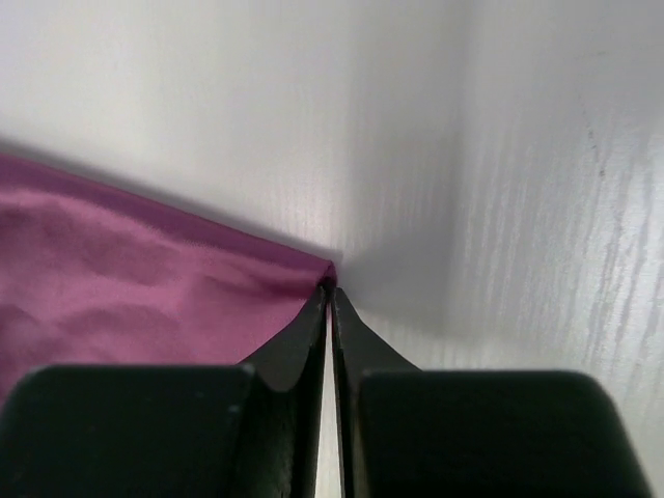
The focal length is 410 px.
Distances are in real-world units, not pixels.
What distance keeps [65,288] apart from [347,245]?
0.143 meters

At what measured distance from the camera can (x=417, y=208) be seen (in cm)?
13.7

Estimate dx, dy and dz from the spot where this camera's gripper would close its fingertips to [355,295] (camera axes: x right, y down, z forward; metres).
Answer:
(0.010, -0.002, 0.006)

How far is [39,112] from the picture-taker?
0.620 ft

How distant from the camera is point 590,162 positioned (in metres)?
0.113

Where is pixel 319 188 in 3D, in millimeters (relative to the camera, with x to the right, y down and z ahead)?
(-6, -23, 148)

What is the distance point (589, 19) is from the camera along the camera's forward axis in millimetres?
104

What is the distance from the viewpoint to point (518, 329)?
13.5cm

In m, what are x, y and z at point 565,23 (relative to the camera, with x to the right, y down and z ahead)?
(0.061, -0.061, 0.107)

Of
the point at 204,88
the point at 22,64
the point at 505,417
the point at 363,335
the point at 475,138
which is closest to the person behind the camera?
the point at 505,417

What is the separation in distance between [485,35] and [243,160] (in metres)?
0.092

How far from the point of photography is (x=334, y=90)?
136 millimetres

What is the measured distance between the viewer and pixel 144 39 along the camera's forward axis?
15.8 centimetres

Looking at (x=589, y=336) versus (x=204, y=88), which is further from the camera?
(x=204, y=88)

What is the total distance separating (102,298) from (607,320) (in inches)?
7.94

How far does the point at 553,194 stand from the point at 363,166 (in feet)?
0.195

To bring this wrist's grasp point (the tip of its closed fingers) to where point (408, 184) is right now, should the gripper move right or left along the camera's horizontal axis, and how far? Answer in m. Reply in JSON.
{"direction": "right", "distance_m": 0.027}

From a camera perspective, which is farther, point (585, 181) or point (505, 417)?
point (585, 181)

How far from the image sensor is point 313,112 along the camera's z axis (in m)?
0.141

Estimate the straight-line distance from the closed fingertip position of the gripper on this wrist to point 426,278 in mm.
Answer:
36

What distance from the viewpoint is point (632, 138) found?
108mm

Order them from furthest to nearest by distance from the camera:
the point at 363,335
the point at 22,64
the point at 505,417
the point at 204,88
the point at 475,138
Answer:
the point at 22,64 > the point at 204,88 > the point at 475,138 > the point at 363,335 > the point at 505,417

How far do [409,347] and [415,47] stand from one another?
10.2cm

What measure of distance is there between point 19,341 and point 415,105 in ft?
0.751

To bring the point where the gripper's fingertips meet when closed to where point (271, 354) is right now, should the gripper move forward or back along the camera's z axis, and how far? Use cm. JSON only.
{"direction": "back", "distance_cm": 6.3}

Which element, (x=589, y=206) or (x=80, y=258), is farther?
(x=80, y=258)

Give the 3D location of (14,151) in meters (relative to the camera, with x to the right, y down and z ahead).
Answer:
(-0.163, -0.051, 0.203)
